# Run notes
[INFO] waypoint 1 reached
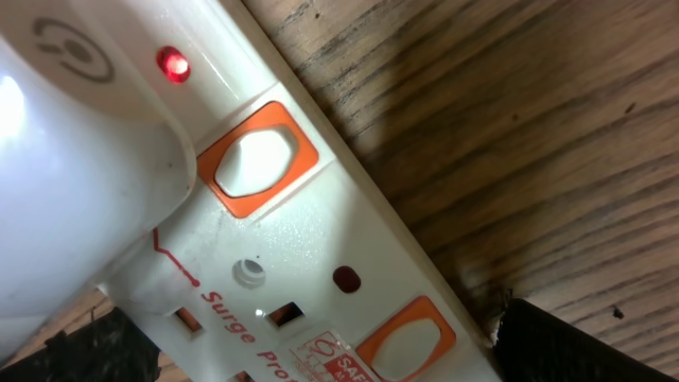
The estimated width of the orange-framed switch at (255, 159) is 0.015 meters.
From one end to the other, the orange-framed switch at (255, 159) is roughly 0.022 meters.
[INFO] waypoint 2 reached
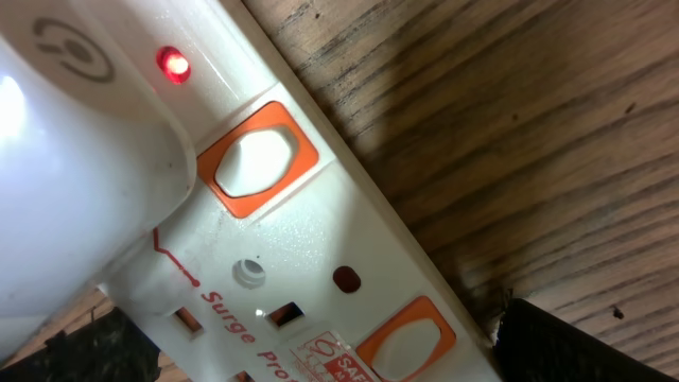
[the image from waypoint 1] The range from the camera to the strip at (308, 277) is 0.076 meters.
